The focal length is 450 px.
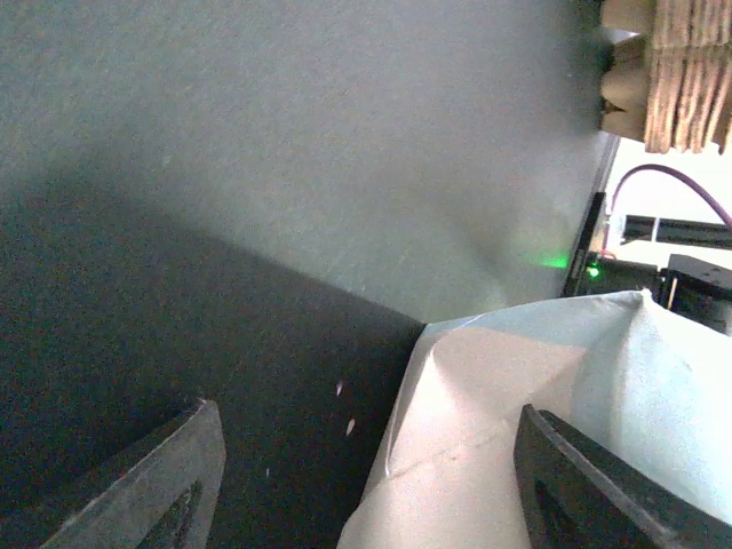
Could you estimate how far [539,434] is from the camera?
82 mm

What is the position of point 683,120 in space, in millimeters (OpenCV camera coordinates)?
(255, -127, 358)

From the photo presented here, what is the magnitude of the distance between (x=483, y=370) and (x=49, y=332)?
9.4cm

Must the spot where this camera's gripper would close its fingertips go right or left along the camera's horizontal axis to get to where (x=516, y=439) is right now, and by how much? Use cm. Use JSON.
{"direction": "right", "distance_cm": 3.2}

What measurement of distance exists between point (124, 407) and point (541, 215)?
0.284 meters

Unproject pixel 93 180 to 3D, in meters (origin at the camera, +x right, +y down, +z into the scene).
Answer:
(-0.043, -0.015, 0.070)

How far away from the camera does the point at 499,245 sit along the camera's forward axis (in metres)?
0.242

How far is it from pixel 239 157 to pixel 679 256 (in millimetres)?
424

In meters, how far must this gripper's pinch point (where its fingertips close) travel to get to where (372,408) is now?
0.066

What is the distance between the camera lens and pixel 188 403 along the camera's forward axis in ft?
0.306

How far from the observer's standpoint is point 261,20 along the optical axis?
0.090 meters

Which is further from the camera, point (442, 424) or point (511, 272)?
point (511, 272)

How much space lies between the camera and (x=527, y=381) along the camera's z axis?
0.105 m

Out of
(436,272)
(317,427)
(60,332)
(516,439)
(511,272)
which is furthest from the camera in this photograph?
(511,272)

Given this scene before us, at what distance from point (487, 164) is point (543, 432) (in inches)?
5.92

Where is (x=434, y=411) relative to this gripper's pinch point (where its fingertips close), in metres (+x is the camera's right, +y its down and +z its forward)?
(0.017, 0.003, 0.026)

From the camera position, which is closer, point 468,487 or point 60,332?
point 60,332

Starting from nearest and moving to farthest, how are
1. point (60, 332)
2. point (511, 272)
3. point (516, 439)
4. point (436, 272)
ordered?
point (60, 332) < point (516, 439) < point (436, 272) < point (511, 272)

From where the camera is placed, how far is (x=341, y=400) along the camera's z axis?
143 mm

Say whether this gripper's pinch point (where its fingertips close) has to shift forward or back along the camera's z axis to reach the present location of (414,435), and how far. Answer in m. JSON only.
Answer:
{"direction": "forward", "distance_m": 0.024}

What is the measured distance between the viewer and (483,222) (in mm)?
216

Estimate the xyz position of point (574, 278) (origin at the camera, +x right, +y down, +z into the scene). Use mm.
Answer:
(194, 1, 418)

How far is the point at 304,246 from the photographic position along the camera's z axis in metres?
0.114

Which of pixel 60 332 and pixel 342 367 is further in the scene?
pixel 342 367

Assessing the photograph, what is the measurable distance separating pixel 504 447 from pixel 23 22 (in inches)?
4.53

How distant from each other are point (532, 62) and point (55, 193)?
233 millimetres

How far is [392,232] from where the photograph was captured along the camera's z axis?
0.488 feet
